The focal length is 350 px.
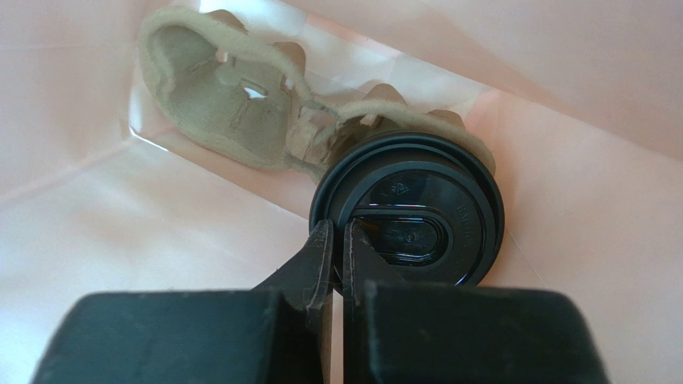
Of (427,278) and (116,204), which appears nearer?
(427,278)

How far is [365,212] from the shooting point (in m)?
0.144

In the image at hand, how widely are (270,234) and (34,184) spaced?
169 mm

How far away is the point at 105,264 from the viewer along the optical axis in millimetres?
248

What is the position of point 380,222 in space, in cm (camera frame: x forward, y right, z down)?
(14.8, 1.8, 1.3)

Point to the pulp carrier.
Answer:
[216, 104]

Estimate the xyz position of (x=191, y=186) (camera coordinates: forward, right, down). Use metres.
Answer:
(0.262, -0.111, -0.003)

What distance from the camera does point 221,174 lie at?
26.6 centimetres

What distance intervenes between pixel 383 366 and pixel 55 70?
31.6 centimetres

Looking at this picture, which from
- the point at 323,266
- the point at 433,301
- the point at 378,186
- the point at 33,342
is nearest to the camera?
the point at 433,301

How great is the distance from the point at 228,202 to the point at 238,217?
1.4 cm

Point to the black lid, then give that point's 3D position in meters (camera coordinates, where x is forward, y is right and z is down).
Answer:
(417, 216), at (0.146, 0.034, 0.011)

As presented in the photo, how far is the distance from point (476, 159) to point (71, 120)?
0.899ft

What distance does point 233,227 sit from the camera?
26.7 centimetres

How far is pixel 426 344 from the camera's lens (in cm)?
3.1

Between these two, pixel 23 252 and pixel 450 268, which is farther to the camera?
pixel 23 252

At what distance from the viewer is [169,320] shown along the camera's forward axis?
0.033 meters

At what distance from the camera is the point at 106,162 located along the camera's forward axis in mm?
251

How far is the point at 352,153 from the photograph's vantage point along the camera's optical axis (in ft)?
0.484
